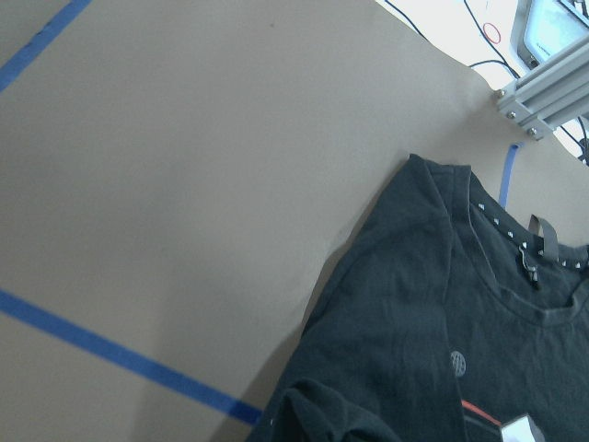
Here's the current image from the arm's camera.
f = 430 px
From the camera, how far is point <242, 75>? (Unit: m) approximately 0.337 m
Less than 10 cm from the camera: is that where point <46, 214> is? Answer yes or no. no
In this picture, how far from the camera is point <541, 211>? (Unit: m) approximately 0.448 m
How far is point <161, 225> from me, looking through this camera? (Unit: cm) approximately 27.2 cm
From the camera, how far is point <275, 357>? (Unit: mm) approximately 277 mm
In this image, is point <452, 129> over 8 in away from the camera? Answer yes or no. yes
